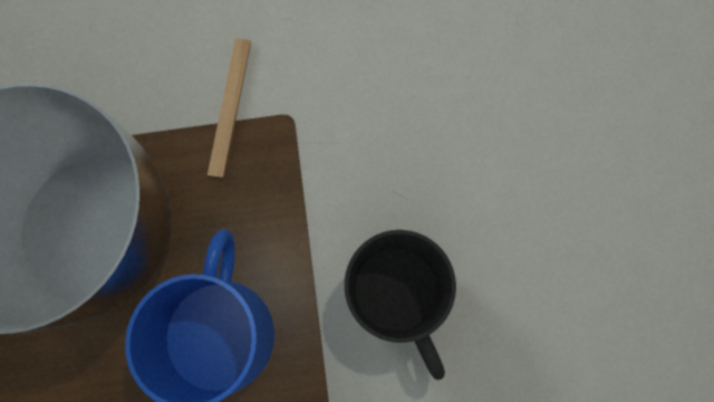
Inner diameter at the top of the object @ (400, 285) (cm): 7.3
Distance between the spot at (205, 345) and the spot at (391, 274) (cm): 15.9
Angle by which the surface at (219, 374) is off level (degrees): 0
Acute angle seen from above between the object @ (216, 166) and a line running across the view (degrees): 81
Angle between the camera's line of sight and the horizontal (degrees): 79
